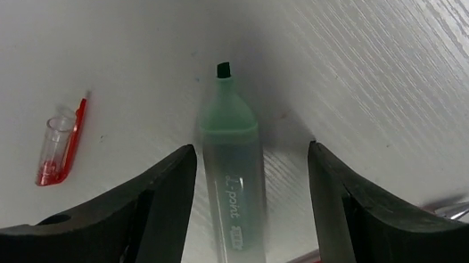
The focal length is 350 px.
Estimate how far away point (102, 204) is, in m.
0.09
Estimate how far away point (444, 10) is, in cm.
12.2
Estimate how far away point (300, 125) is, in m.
0.14
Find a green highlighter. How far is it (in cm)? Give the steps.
Location: (231, 192)
Opposite edges: (205, 176), (263, 167)
Size in pixels = √((263 - 205)² + (176 - 167)²) = 59 px
Physical size ≈ 2.5 cm
Depth = focal length · physical size / size in pixels = 350 · 2.5 / 59 = 14.8 cm
